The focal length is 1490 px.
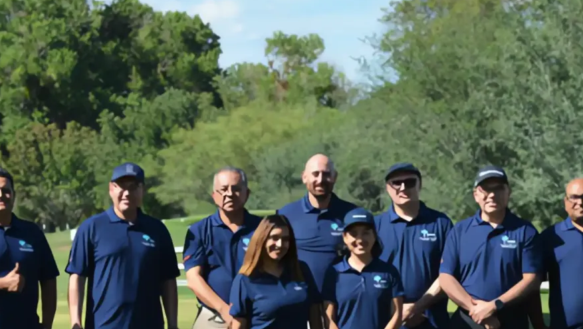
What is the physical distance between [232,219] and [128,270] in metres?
0.80

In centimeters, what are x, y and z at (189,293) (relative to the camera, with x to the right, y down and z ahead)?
(-253, 320, 3703)

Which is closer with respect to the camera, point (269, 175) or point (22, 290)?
point (22, 290)

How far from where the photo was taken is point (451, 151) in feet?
181

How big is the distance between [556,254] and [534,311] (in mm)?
395

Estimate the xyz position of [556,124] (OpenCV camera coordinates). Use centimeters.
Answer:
(727, -111, 4086)

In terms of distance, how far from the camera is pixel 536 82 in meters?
41.5

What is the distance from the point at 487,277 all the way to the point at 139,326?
2303 mm

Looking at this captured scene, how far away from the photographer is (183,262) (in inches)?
394

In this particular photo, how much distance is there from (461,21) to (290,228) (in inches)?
2144

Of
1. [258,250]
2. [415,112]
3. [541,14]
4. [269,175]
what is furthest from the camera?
[269,175]

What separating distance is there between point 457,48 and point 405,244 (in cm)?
4713

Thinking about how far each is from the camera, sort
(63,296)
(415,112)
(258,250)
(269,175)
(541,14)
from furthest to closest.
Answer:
(269,175) > (415,112) > (541,14) > (63,296) > (258,250)

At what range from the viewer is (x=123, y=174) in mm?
9730

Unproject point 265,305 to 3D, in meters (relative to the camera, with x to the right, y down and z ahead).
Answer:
(-0.16, 0.88, 9.33)

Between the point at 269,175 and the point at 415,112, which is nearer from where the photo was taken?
the point at 415,112

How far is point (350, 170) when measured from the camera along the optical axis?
211 feet

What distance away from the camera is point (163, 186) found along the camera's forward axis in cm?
8020

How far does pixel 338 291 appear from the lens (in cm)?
956

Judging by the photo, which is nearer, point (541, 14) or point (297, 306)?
point (297, 306)

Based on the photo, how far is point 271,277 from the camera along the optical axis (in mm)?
9366

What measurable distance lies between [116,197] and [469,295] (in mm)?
2390

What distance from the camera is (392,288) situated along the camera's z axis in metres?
9.48
